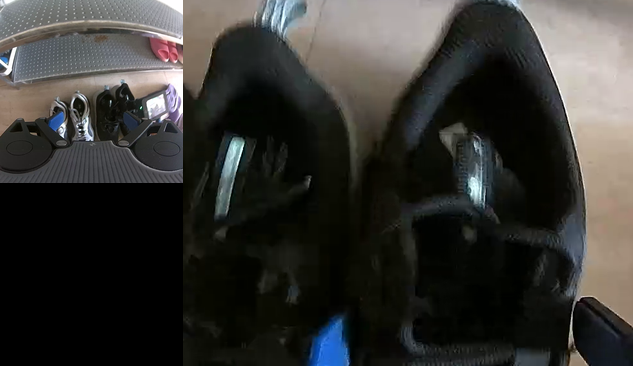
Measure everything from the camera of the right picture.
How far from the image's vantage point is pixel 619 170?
8.03 inches

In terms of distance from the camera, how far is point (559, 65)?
217 mm

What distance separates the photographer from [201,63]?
0.772 feet

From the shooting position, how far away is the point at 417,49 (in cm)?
22.5

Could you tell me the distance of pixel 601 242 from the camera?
19.7 cm

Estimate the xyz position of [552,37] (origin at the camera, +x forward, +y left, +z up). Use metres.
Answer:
(0.220, -0.070, 0.072)

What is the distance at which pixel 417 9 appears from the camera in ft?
0.76

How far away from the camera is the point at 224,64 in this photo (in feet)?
0.46

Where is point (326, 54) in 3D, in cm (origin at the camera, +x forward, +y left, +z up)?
(22.9, 4.1, 6.3)

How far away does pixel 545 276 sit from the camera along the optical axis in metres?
0.12

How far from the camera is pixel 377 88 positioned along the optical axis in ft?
0.73
